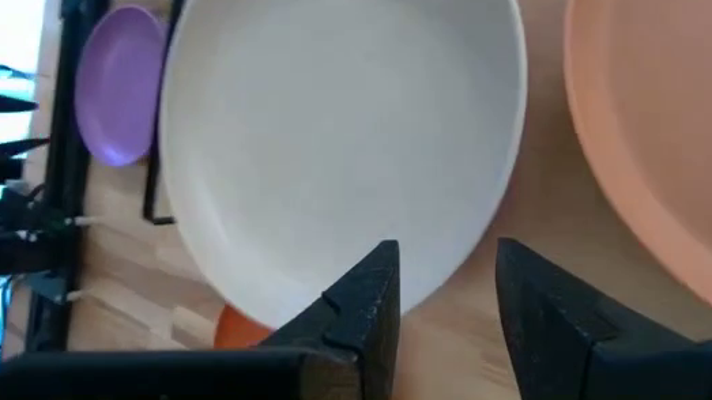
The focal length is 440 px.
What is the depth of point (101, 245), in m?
0.59
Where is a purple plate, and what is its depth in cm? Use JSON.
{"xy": [121, 55], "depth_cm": 57.3}
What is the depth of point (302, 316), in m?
0.07
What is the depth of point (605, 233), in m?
0.30
